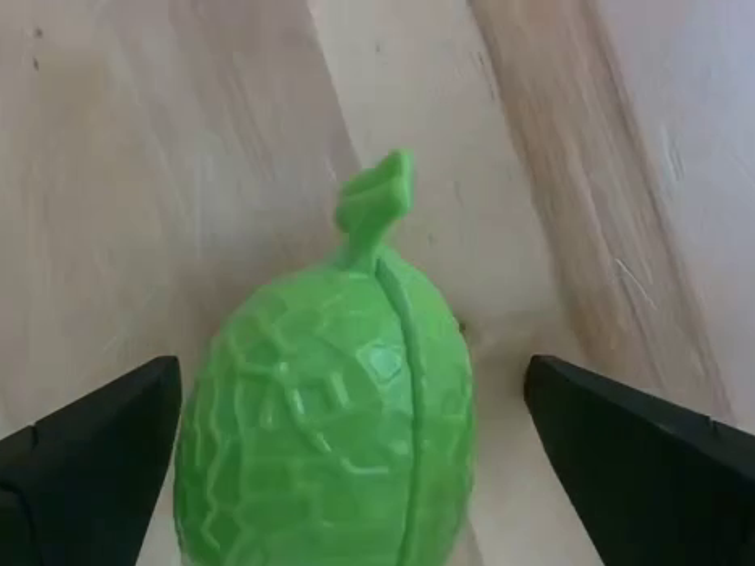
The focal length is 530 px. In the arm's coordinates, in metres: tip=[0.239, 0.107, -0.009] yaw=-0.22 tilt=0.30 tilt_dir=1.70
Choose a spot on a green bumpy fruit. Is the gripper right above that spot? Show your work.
Green bumpy fruit: at (327, 429)
Where the gripper would land: (371, 379)
Offset right in the picture: about -0.007 m
Offset up in the picture: about -0.001 m
Picture right, in the arm's axes = (cos(yaw), sin(yaw)) = (cos(-0.22), sin(-0.22)) = (0.976, -0.218)
Picture up, in the arm's axes = (-sin(yaw), cos(yaw)) = (0.218, 0.976)
Move = offset right * picture right + offset up * picture up = -0.007 * (0.976, -0.218) + (-0.001) * (0.218, 0.976) = (-0.007, 0.001) m
Target = tip + move = (0.239, 0.107) + (-0.007, 0.001) = (0.232, 0.108) m
Length of the move = sqrt((-0.007)^2 + 0.001^2) = 0.007 m
Lined up (within 0.02 m)? 0.007 < 0.02, so yes
